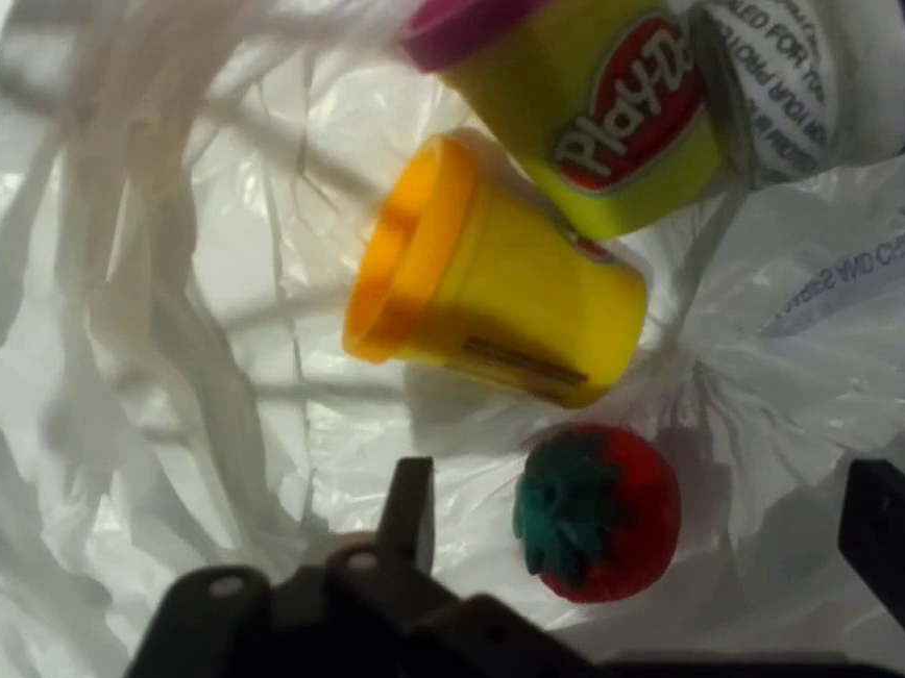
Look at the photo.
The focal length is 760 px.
Question: A curtain drawn sideways across the camera's view hides the white bottle at (x=849, y=79) sooner than the pink-lidded yellow cup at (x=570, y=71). Was it drawn from the right or left? Answer in JSON.
Answer: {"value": "right"}

Question: If this image were mirrored top-to-bottom, would the white bottle at (x=849, y=79) then be to the left or right of the pink-lidded yellow cup? Answer in JSON.
Answer: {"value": "right"}

Question: With pixel columns counted from the left edge, is the centre column minus the red strawberry at (x=598, y=487)'s column positive or negative? Answer in JSON.
Answer: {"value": "negative"}

